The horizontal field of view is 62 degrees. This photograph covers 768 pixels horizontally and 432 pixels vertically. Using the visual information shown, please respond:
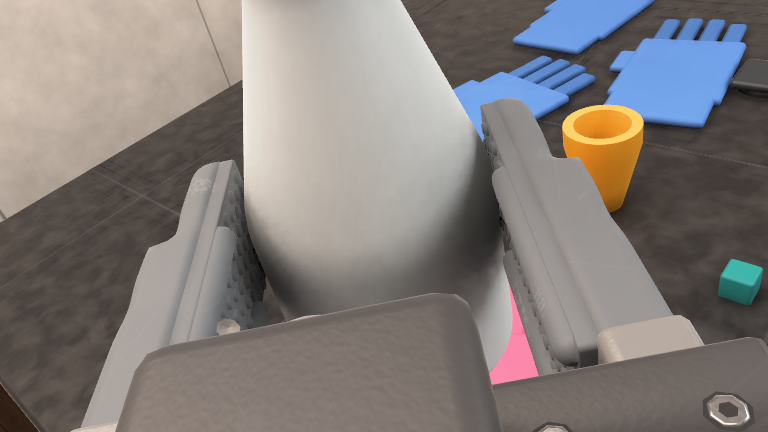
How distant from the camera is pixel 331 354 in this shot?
0.05 metres

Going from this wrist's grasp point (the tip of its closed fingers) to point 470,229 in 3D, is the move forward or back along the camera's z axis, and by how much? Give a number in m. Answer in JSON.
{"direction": "back", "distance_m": 0.024}

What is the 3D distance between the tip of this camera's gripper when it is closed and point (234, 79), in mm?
2691

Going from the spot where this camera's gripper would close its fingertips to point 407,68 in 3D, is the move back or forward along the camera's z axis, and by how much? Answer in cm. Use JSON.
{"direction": "back", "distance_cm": 3.7}

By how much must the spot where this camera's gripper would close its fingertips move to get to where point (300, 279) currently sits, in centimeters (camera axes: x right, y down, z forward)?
(-1.4, 2.3, -2.4)

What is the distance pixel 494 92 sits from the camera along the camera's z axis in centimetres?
130.9

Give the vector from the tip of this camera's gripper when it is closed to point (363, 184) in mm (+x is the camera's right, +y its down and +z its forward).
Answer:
(0, 3, -36)

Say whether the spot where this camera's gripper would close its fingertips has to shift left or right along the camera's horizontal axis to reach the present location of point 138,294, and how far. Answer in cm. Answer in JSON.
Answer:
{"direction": "left", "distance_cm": 4.1}

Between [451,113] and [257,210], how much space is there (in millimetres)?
46

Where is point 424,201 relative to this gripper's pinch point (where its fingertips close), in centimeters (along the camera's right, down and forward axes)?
(1.2, 0.6, -3.2)

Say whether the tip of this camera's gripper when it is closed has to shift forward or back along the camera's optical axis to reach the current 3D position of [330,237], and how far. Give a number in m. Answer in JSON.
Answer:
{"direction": "back", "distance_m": 0.032}

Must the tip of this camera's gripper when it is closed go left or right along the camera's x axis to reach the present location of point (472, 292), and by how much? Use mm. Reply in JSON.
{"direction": "right", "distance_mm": 24}

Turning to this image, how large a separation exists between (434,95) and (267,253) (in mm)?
49

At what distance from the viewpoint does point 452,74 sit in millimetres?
1457

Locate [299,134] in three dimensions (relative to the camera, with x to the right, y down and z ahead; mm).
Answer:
(-16, -15, 120)

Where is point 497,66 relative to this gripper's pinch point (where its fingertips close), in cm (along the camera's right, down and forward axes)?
(26.1, -33.0, 128.3)

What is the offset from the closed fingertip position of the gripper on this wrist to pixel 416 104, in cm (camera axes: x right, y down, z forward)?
(1.0, -1.2, -3.5)

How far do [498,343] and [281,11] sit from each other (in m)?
0.10

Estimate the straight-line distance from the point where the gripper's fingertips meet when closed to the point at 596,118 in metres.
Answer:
0.86

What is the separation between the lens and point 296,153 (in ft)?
0.40
